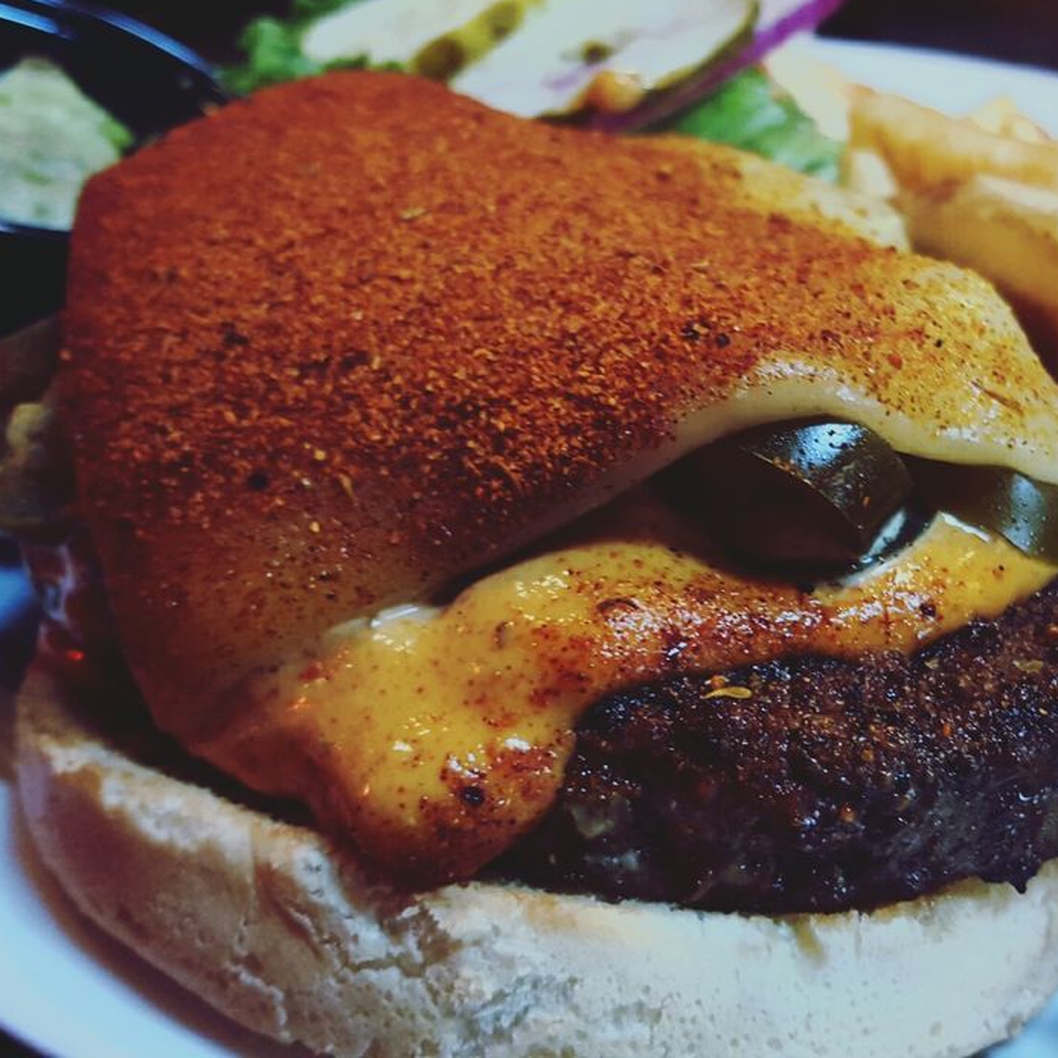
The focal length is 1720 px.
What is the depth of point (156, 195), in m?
0.199
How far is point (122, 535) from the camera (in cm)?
16.9
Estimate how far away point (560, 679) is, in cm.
15.7
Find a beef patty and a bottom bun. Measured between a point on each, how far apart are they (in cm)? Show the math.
Beef patty: pixel (907, 743), depth: about 16.2 cm
Bottom bun: pixel (525, 939), depth: about 15.8 cm
Offset in the image plane: about 4.0 cm
Depth offset = 16.2 - 15.8 = 0.4 cm
Distance = sqrt(offset in the image plane^2 + depth offset^2) = sqrt(4.0^2 + 0.4^2) = 4.0 cm
